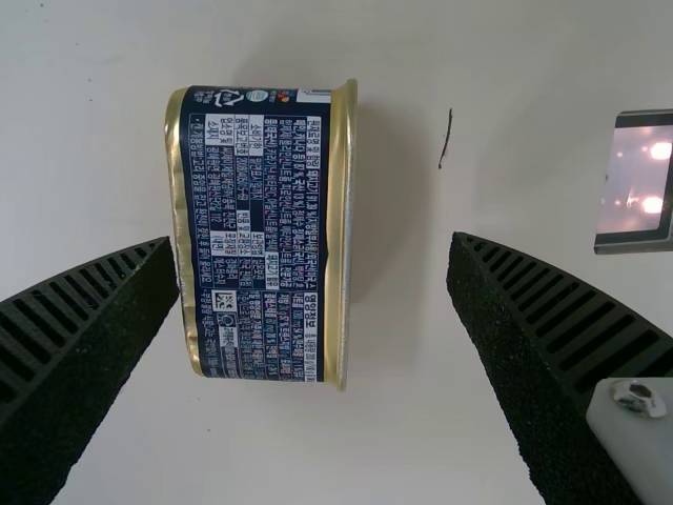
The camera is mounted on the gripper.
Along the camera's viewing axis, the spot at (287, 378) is 0.132 m out.
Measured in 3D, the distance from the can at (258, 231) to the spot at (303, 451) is 0.146 m.
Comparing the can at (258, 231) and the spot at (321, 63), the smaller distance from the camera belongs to the can at (258, 231).
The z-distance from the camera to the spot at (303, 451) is 0.212 m.
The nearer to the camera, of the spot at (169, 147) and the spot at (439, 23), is the spot at (169, 147).
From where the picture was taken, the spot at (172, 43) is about 0.147 m away.
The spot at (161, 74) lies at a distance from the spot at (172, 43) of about 0.012 m.
